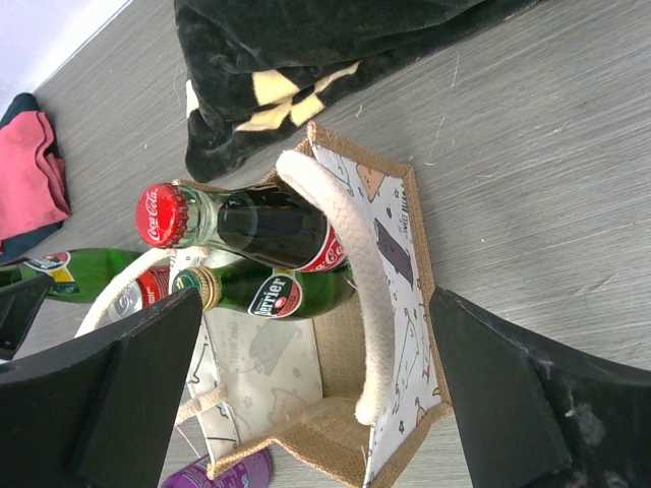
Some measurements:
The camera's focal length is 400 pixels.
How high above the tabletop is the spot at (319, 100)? Its height is 1.6 cm.
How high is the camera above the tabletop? It's 35.3 cm up.
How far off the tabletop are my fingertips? The drop is 22.4 cm.
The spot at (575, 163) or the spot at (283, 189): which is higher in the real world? It's the spot at (283, 189).
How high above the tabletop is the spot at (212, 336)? Its height is 12.9 cm.
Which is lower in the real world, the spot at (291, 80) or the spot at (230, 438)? It's the spot at (291, 80).
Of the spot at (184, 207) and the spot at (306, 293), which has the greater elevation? It's the spot at (184, 207).
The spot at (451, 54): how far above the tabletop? It's 0.0 cm up.
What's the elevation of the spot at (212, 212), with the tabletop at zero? Its height is 22.1 cm.
